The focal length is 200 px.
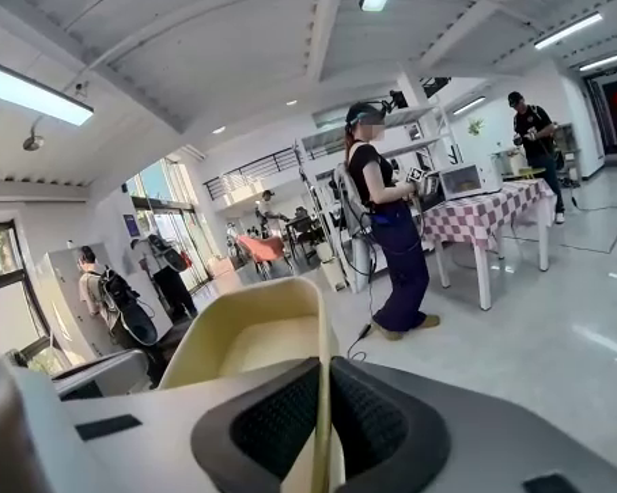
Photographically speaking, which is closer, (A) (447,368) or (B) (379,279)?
(A) (447,368)

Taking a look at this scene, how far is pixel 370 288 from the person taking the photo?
2239mm

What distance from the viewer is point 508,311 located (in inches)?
38.47

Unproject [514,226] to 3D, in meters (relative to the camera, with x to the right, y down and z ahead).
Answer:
(2.784, -0.343, 2.012)

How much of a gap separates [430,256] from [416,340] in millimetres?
1579

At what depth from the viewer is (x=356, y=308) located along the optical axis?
195.4 centimetres

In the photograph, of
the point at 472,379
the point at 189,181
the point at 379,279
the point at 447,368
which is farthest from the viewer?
the point at 189,181

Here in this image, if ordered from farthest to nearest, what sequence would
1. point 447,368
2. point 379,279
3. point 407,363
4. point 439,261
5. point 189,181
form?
point 189,181 → point 379,279 → point 439,261 → point 407,363 → point 447,368

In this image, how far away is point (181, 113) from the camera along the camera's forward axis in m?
2.23

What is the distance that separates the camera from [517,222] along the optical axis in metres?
2.09

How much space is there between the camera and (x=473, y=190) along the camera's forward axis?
1.20m

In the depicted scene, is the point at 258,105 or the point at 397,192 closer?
the point at 397,192

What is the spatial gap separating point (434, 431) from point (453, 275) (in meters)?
2.23

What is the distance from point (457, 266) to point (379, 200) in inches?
59.93

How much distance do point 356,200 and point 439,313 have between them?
110.1cm

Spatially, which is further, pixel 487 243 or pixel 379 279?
pixel 379 279

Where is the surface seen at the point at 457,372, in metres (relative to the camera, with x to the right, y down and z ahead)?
(0.799, 0.683, 0.820)

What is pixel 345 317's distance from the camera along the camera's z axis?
189.6cm

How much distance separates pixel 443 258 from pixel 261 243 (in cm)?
279.7

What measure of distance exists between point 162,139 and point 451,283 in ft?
12.77

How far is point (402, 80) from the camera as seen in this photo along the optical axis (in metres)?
2.55

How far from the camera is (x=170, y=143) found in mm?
2445

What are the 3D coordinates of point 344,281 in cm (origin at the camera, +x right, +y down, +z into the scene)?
(46.3, 45.6, 258.7)
